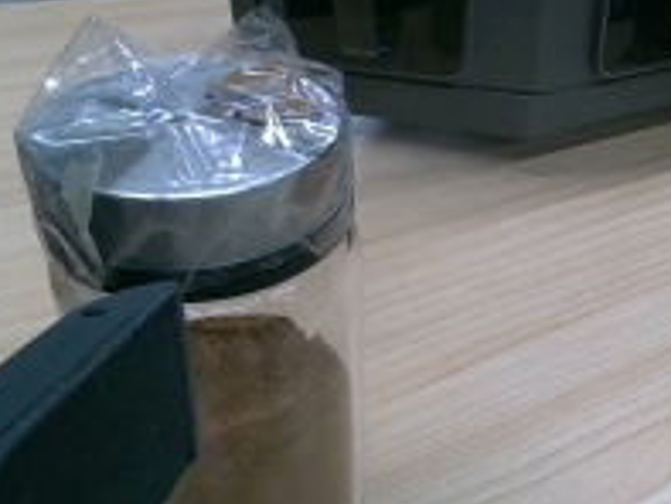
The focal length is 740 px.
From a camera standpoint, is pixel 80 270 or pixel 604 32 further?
pixel 604 32

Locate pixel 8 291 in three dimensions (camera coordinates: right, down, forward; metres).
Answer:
(-0.114, 0.014, 0.285)

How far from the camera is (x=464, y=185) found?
33.4cm

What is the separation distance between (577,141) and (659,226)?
8.8 centimetres

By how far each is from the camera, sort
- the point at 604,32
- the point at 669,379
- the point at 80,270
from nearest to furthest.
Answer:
the point at 80,270
the point at 669,379
the point at 604,32

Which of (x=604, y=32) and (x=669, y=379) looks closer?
(x=669, y=379)

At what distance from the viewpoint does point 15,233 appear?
0.318 meters

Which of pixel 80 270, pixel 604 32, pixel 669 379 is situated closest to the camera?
pixel 80 270

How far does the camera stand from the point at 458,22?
325 millimetres

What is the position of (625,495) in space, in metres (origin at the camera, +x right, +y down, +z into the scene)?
(0.078, 0.066, 0.189)

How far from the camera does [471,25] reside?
0.324 m

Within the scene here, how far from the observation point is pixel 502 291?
266 millimetres

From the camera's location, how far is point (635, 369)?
23.0 centimetres

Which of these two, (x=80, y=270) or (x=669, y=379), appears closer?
(x=80, y=270)

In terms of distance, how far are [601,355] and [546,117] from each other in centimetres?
14.5

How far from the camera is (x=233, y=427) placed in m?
0.150

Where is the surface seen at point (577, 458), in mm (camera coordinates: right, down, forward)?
(68, 58, 200)

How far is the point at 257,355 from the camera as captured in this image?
14.3 cm

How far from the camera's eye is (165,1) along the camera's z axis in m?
0.557

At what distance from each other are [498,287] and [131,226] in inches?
6.68

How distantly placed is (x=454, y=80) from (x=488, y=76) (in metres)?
0.016

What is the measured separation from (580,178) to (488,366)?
0.465ft

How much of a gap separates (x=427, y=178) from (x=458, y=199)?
0.024m
